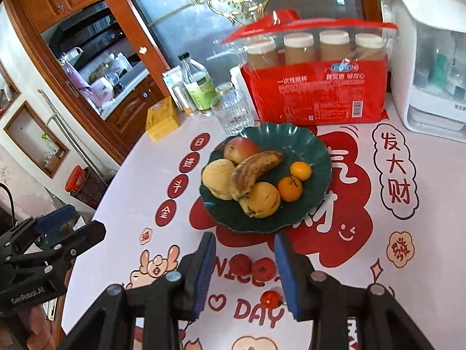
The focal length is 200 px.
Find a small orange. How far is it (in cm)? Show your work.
Position in the image: (290, 188)
Edges: (286, 177), (295, 200)
Span in the image = √((295 − 286)² + (200 − 177)²) = 25 px
Real span ≈ 3.8 cm
Depth = focal length × real span ÷ span in the image = 200 × 3.8 ÷ 25 = 30.4 cm
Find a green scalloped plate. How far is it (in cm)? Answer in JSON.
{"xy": [294, 142], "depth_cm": 37.9}
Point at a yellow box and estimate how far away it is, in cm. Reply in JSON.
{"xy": [161, 117], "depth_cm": 56.7}
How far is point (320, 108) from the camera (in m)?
0.36
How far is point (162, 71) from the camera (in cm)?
56.2
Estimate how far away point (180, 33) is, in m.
0.46
